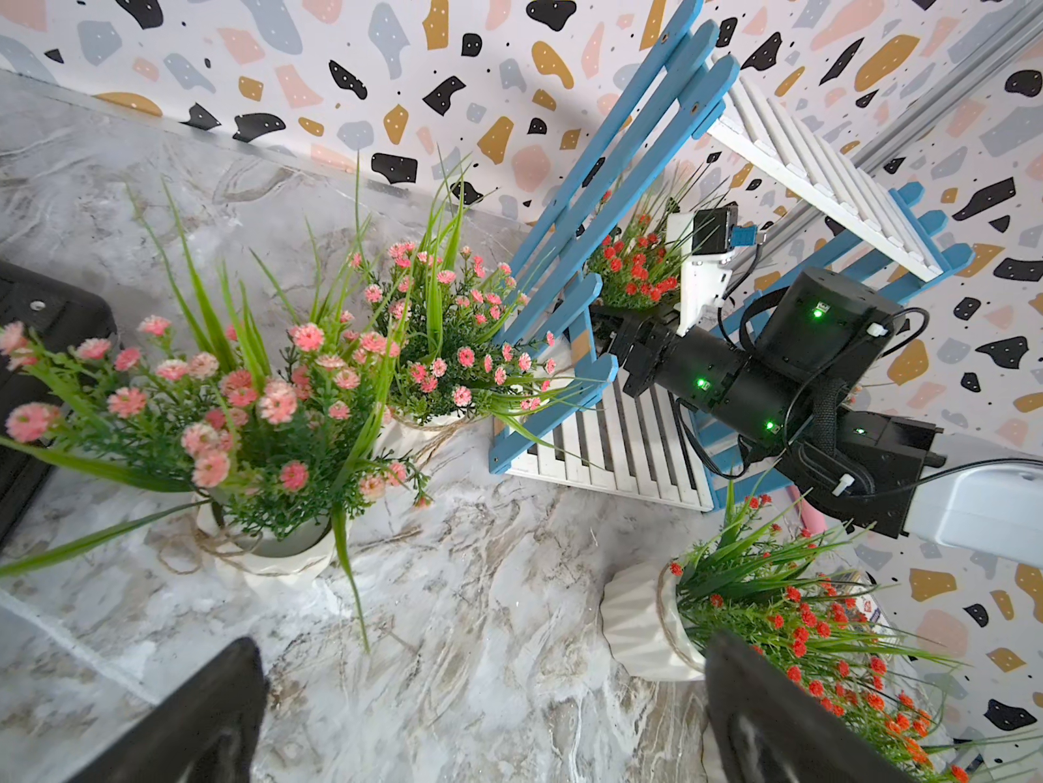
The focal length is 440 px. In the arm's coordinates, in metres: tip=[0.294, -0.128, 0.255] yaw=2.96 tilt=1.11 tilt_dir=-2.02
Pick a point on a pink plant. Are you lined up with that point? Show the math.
Pink plant: pixel (33, 417)
Going straight down, the gripper lands at: (308, 689)
Offset right in the picture ≈ -0.114 m
Offset up in the picture ≈ 0.055 m
Picture right, in the arm's axes = (cos(yaw), sin(yaw)) = (cos(2.96), sin(2.96)) = (-0.984, 0.181)
Picture up, in the arm's axes = (-sin(yaw), cos(yaw)) = (-0.181, -0.984)
Move = offset right · picture right + offset up · picture up = -0.114 · (-0.984, 0.181) + 0.055 · (-0.181, -0.984) = (0.102, -0.075) m
New position = tip + move = (0.294, -0.128) + (0.102, -0.075) = (0.396, -0.203) m
Length of the move = √(0.102² + (-0.075)²) = 0.127 m
Lined up (within 0.02 m)? 0.127 ≥ 0.02, so no
